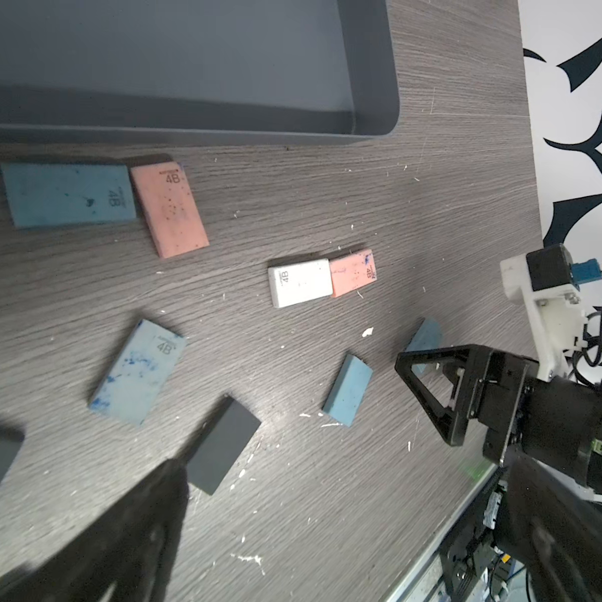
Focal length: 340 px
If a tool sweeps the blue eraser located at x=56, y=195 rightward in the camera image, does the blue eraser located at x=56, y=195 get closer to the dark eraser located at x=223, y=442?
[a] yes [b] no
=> [a] yes
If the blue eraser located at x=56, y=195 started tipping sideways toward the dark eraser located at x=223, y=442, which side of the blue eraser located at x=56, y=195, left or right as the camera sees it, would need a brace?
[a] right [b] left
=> [a] right
